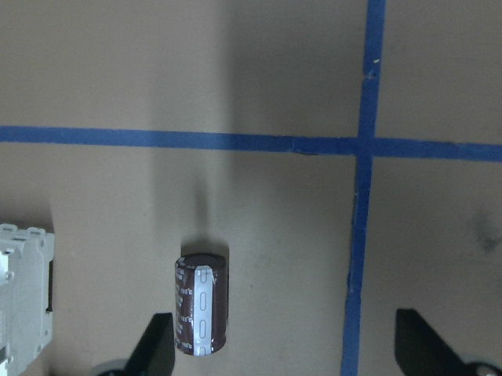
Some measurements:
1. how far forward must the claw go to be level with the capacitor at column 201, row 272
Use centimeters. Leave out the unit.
4.1
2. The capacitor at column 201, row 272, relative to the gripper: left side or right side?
left
